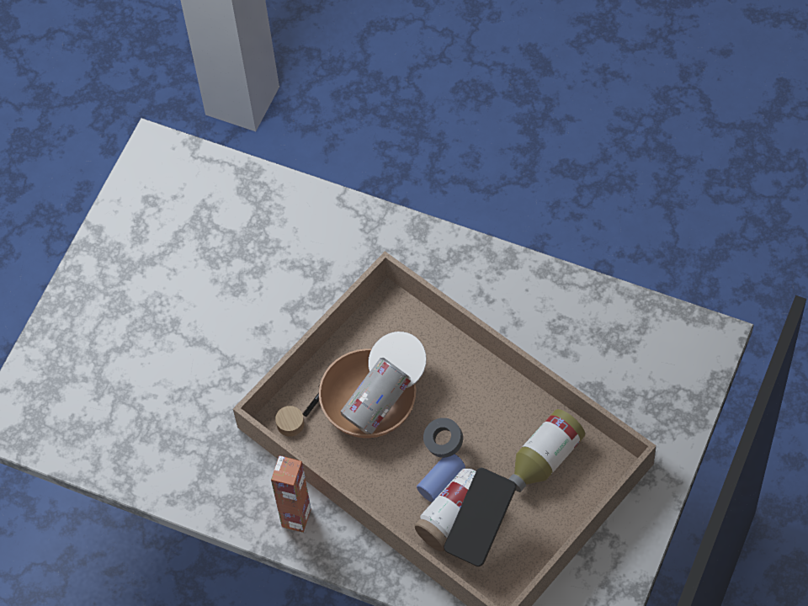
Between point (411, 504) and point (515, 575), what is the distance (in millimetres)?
218

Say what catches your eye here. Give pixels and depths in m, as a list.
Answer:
- phone [480,517]: 3.680 m

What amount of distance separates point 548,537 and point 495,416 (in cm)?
24.3

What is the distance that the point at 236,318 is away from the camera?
13.058 ft

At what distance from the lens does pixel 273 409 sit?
3.89 meters

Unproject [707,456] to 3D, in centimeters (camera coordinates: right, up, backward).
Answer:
(63.6, -32.2, -467.8)

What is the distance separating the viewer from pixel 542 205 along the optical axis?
4.99m

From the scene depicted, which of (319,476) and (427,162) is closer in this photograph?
(319,476)

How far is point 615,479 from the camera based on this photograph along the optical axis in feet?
12.45

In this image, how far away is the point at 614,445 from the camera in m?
3.83

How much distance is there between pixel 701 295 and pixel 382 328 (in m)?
1.14

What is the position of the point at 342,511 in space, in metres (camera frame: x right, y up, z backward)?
(-0.105, -0.354, -3.792)

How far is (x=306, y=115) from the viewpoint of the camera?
513.3 cm

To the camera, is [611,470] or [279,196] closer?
[611,470]

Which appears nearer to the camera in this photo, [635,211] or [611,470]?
[611,470]

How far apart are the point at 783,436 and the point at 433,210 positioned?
0.93 m

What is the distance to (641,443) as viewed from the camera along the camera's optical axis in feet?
12.32

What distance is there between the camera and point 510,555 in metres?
3.74
